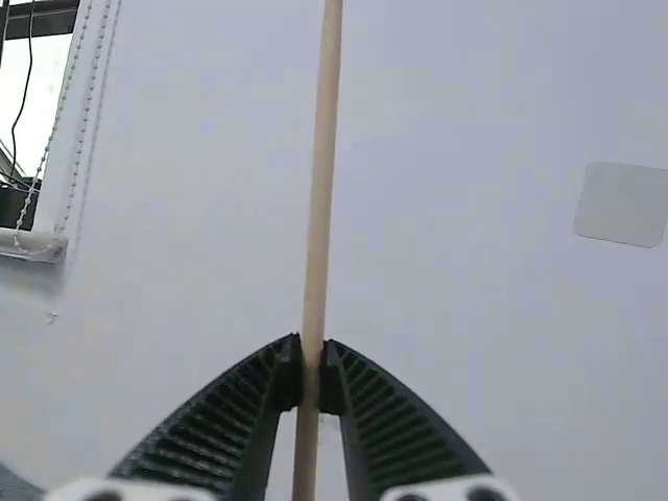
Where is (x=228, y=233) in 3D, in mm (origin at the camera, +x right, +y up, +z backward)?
(-108, 16, -436)

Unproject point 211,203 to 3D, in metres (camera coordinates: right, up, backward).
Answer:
(-0.126, 0.045, -0.445)

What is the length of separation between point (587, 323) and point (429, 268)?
11.5cm

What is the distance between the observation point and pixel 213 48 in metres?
0.46

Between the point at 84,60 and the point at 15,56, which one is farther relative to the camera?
the point at 15,56

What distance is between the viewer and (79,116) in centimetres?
51.5

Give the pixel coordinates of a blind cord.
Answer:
(60, 125)

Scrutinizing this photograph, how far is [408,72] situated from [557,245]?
0.18m

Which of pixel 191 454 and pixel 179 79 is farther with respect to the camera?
pixel 179 79

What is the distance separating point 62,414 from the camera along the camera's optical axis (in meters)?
0.48

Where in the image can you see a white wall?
(502, 313)

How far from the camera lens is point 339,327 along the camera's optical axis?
0.39m

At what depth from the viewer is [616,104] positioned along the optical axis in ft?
1.10

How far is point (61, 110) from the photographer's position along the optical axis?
0.53 m

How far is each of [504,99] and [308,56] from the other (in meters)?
0.18

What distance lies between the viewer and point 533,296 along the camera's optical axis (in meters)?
0.34

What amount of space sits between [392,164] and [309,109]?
95 millimetres

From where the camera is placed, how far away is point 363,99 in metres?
0.40

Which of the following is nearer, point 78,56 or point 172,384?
point 172,384
